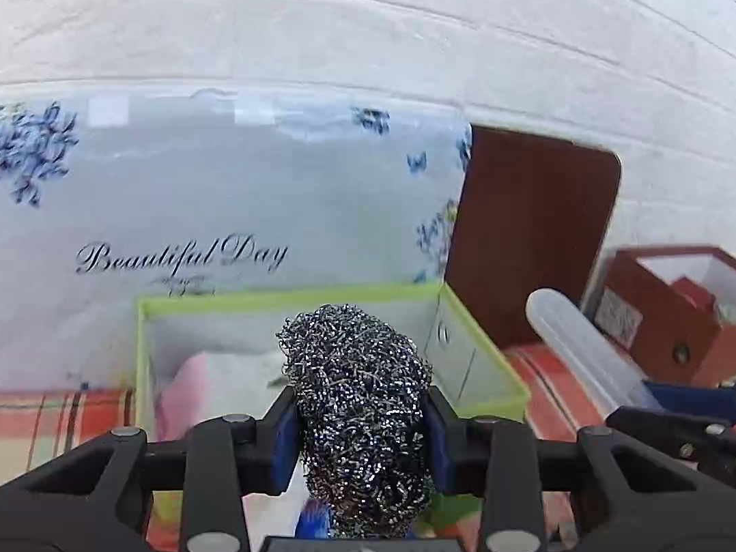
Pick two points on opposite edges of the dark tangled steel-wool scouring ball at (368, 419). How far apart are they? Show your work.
Physical size ≈ 3.2 cm
Edges: (302, 433), (421, 409)
Size in the image = √((421 - 302)² + (433 - 409)²) = 121 px
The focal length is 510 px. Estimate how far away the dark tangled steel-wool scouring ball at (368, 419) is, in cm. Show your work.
Depth = focal length · physical size / size in the image = 510 · 3.2 / 121 = 13.5 cm
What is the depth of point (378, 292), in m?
0.456
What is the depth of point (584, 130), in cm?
48.6
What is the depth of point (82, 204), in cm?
33.3
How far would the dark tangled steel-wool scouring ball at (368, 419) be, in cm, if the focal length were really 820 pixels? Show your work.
Depth = focal length · physical size / size in the image = 820 · 3.2 / 121 = 21.7 cm
